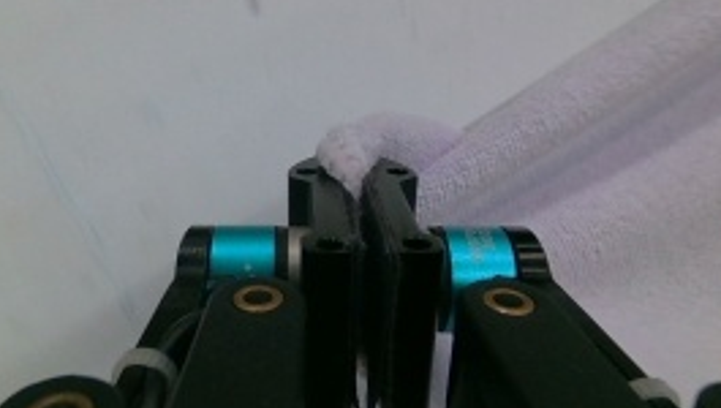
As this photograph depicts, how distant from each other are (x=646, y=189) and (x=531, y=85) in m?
0.047

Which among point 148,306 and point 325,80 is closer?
point 148,306

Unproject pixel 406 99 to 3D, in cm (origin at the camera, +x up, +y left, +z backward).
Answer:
(3.5, -1.5, -19.7)

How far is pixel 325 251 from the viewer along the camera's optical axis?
8.2 centimetres

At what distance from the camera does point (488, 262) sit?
8.7cm

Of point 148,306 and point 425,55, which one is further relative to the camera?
point 425,55

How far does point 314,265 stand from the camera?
82 mm

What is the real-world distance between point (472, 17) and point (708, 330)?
0.123m

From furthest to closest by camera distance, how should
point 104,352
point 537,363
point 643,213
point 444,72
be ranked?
point 444,72, point 643,213, point 104,352, point 537,363

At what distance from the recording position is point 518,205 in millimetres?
178

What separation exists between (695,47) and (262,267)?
0.179m

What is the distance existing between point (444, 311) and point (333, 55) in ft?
0.443

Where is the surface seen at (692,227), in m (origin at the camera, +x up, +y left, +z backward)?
(-0.006, -0.096, -0.185)

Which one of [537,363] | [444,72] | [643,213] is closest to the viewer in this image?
[537,363]

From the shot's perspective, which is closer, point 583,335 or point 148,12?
point 583,335

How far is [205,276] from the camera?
0.083 meters

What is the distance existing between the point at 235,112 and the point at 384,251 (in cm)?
11.6

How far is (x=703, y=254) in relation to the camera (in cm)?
18.3

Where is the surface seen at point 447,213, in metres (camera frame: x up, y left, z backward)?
(-0.003, -0.024, -0.172)

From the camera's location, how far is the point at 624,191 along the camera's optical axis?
18.6 centimetres

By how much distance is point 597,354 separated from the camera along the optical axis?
0.068 metres

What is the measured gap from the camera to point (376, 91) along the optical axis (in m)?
0.197

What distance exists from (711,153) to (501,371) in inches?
6.56
